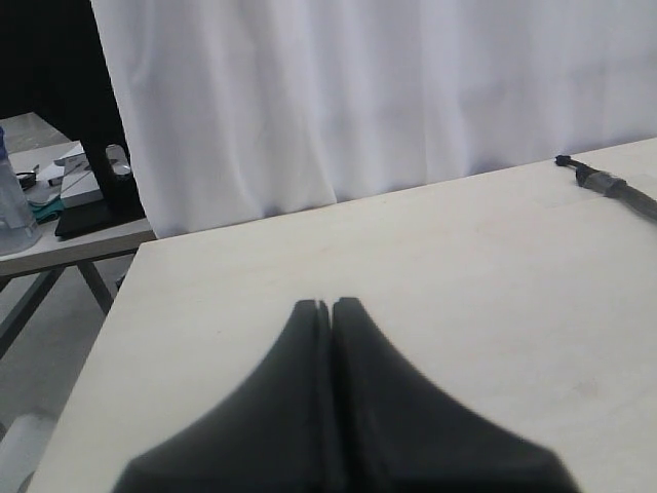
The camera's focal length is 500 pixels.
Depth check: which is nearer the camera, the spot at (450, 351) or the spot at (564, 150)? Return JSON.
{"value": "spot at (450, 351)"}

Depth check: which is nearer the camera, the spot at (21, 292) or the spot at (400, 82)? Return JSON.
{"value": "spot at (400, 82)"}

Depth check: which is nearer the camera, the spot at (543, 65) or the spot at (600, 228)? Return JSON.
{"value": "spot at (600, 228)"}

So how far away from us is the spot at (285, 165) in this picture? (Unit: cm) Return JSON.
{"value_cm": 66}

Find the distance between the spot at (400, 82) and the spot at (600, 228). (Unit: cm) Return JSON.
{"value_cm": 29}

